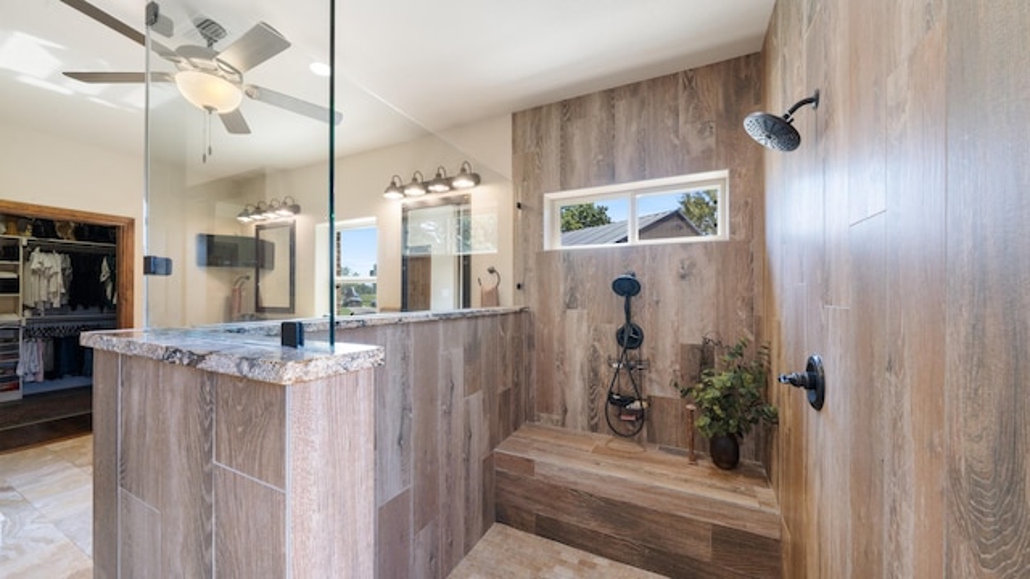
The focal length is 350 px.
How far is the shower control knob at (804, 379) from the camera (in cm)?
118.6
